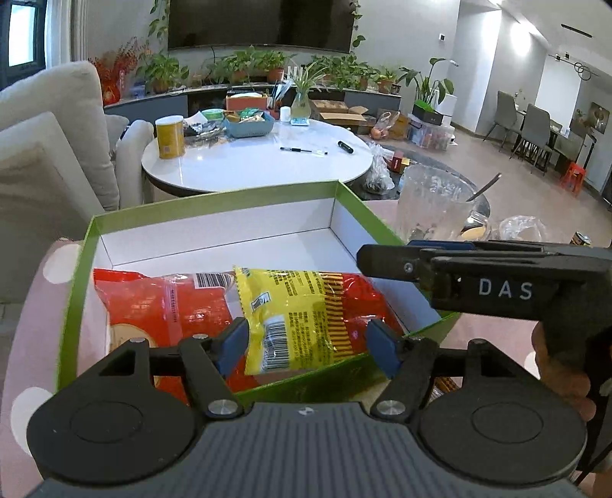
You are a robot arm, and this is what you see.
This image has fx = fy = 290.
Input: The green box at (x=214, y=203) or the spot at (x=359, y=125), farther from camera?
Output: The spot at (x=359, y=125).
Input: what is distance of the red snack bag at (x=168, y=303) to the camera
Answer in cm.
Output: 16.7 centimeters.
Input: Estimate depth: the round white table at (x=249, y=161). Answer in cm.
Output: 73.9 centimeters.
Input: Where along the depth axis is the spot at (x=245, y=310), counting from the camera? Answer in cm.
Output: 20.4 centimeters.
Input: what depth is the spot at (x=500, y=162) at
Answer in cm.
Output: 282.6 centimeters.
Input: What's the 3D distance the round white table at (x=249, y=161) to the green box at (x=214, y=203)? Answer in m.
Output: 0.511 meters.
